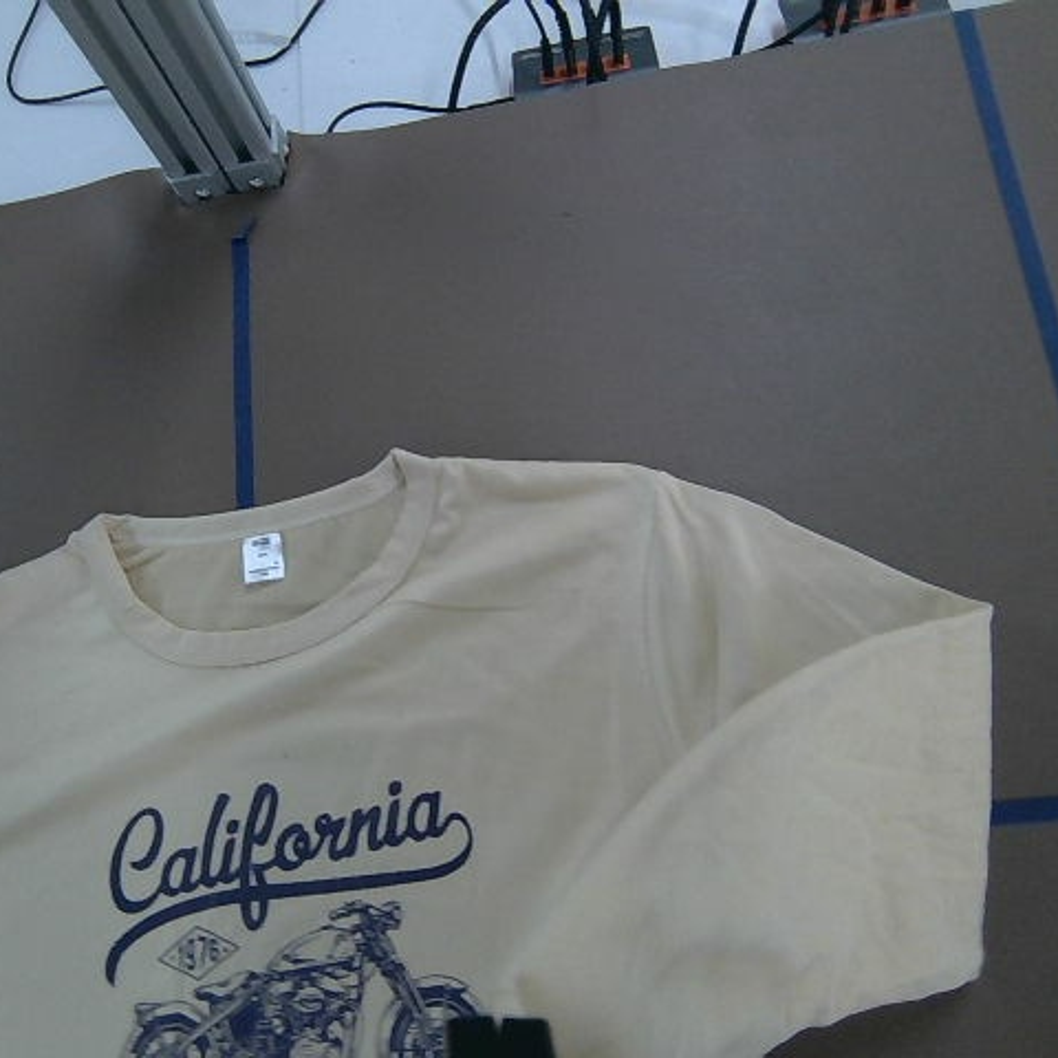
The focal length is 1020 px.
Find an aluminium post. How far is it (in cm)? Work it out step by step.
Pixel: (177, 100)
Edges: (128, 115), (231, 44)
Span in pixels = √((231 - 128)² + (115 - 44)²) = 125 px
Real span ≈ 6.7 cm
Depth = focal length × real span / span in pixels = 1020 × 6.7 / 125 = 54.7 cm
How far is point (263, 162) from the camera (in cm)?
57.2
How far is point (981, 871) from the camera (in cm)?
38.7
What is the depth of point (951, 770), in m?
0.401
